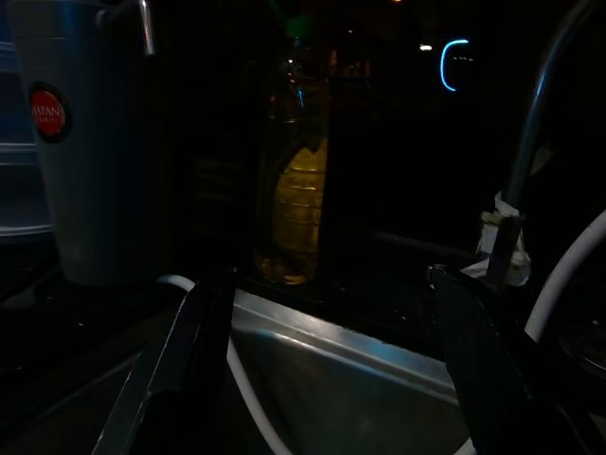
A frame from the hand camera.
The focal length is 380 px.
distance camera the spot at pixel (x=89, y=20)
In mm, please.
289
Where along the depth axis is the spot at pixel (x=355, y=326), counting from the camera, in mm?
354
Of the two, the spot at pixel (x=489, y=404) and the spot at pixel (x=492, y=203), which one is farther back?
spot at pixel (x=492, y=203)
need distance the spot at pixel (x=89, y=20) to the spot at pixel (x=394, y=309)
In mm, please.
361
